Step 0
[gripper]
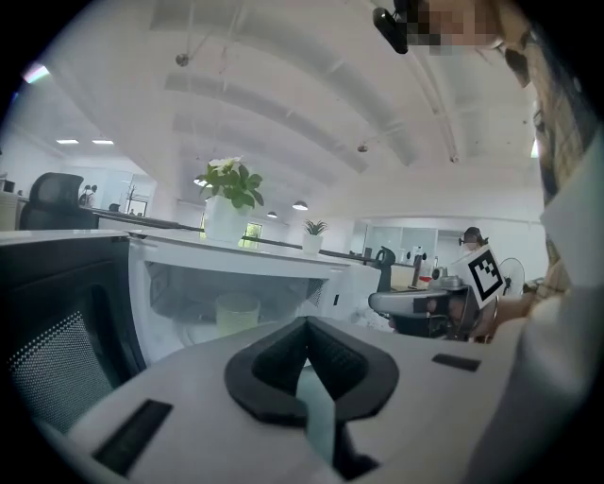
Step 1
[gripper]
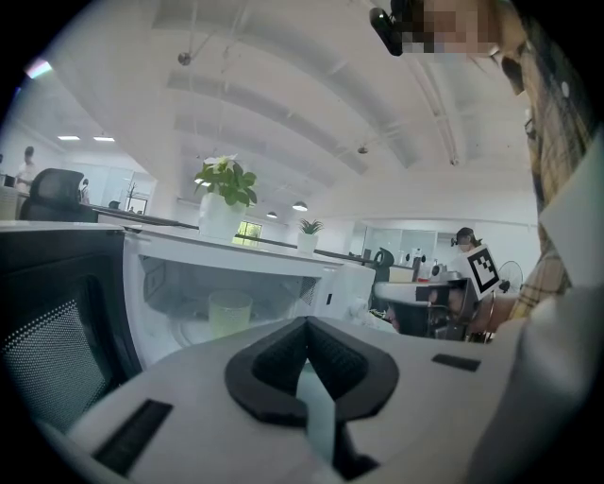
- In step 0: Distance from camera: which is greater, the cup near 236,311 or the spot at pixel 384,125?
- The spot at pixel 384,125
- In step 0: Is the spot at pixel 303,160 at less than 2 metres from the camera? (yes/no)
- No
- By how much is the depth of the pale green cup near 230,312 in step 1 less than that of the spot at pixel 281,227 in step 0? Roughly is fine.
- 5.4 metres
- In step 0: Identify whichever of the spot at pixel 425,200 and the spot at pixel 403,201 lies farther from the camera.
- The spot at pixel 403,201
